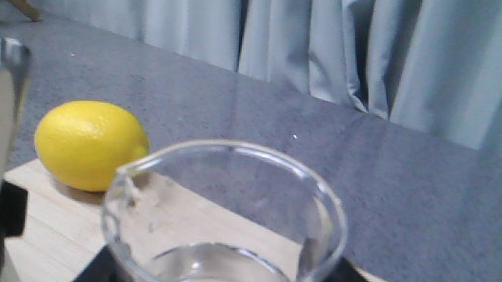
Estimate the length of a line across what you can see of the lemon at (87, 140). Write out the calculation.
Actual size ≈ 6.8 cm
Opposite edges: (51, 172), (125, 109)
Apparent size = sqrt((125 - 51)^2 + (172 - 109)^2) = 97 px
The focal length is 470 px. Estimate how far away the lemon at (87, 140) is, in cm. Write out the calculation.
Distance = focal length * actual size / apparent size = 470 * 6.8 / 97 = 32.9 cm
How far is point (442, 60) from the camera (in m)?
0.538
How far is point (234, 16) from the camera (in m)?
0.679
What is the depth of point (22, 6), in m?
0.814
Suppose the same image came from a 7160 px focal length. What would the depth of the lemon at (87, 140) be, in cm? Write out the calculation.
Distance = focal length * actual size / apparent size = 7160 * 6.8 / 97 = 501.9 cm
